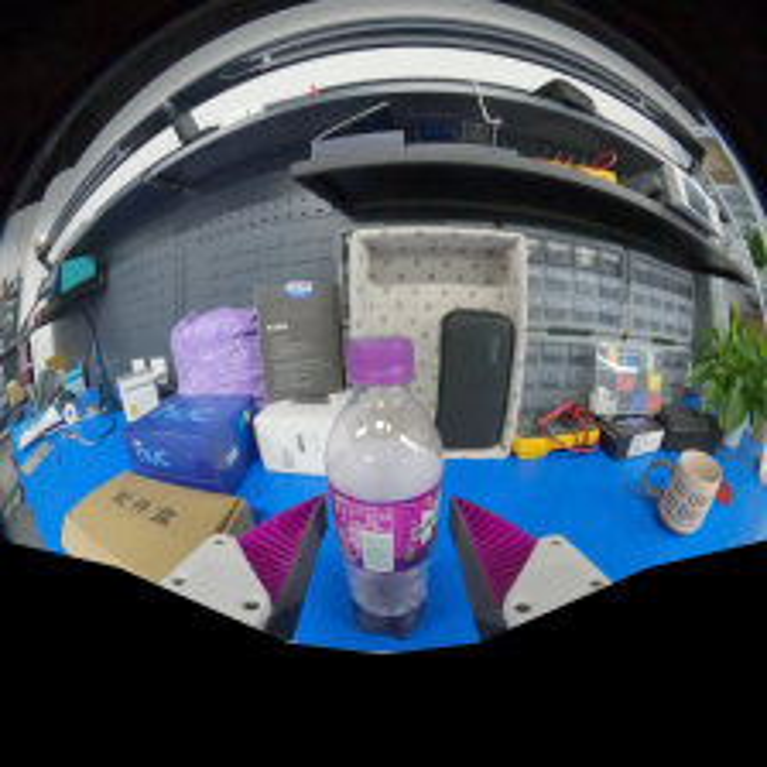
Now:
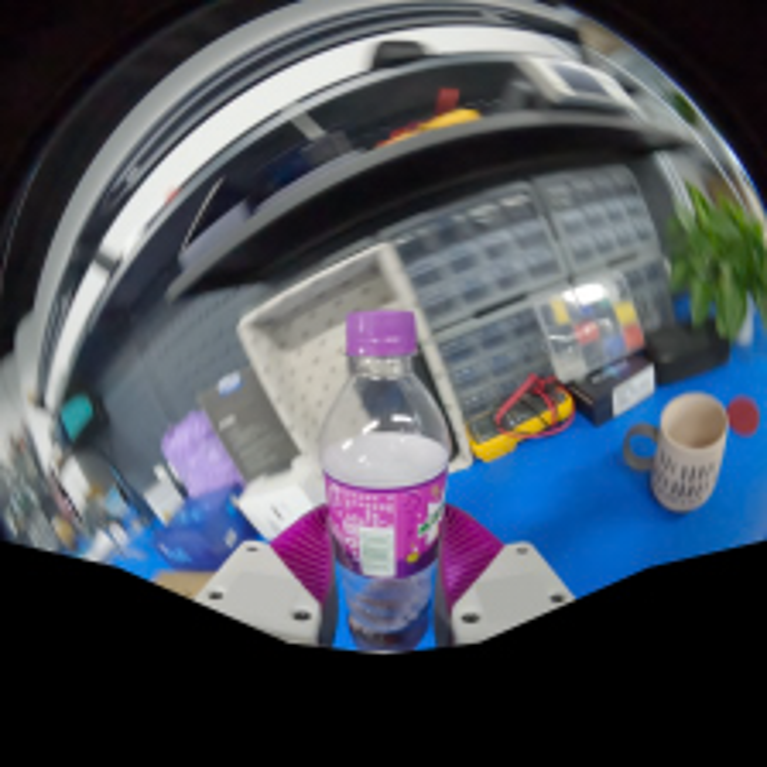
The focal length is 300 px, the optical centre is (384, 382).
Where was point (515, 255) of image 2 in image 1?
[595, 298]
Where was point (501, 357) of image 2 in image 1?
[553, 375]
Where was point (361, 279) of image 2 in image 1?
[476, 253]
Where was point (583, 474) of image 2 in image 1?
[603, 490]
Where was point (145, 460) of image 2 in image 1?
[127, 346]
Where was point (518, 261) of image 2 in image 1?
[595, 304]
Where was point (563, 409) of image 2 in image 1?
[592, 435]
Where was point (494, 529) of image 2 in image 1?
[534, 514]
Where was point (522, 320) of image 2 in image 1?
[580, 351]
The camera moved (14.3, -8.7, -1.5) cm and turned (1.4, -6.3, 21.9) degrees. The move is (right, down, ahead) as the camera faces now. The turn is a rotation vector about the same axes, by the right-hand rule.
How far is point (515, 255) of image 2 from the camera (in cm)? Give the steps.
In image 1: (595, 298)
Lens distortion: too large to triangulate
Depth by eye ≈ 41.6 cm
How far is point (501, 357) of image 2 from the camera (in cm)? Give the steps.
In image 1: (553, 375)
Lens distortion: too large to triangulate
Depth by eye ≈ 47.8 cm
